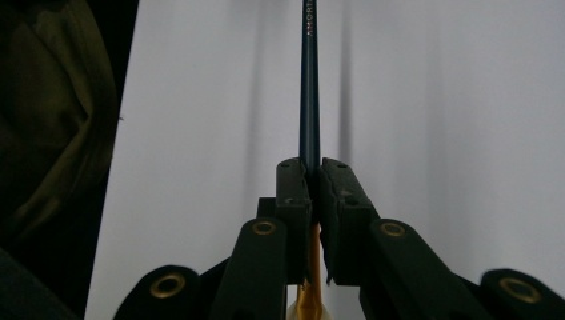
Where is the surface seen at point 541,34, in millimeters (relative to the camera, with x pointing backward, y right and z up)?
(-197, 177, 86)

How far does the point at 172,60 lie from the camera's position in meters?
0.20

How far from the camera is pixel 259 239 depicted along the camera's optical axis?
0.07 metres

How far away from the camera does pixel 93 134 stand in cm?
27.4

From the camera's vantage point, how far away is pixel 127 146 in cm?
18.5

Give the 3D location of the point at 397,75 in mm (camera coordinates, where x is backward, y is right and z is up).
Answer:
(-192, 77, 57)

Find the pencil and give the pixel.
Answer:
(309,80)

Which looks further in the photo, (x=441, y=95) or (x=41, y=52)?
(x=41, y=52)

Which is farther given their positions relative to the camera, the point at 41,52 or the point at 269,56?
the point at 41,52

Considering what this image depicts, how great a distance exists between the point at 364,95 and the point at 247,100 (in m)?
0.08

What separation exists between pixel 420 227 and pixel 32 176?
0.30 m

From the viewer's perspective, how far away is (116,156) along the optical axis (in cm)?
18.4

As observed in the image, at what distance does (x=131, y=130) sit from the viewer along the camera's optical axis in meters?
0.19

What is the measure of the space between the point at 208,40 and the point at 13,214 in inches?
8.68

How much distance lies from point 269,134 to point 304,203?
11.2 cm

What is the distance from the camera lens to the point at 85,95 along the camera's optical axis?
0.28 metres

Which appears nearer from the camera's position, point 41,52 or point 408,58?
point 408,58

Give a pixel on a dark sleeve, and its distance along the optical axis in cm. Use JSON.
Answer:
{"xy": [47, 134], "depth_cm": 25.5}

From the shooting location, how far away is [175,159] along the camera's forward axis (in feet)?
0.60
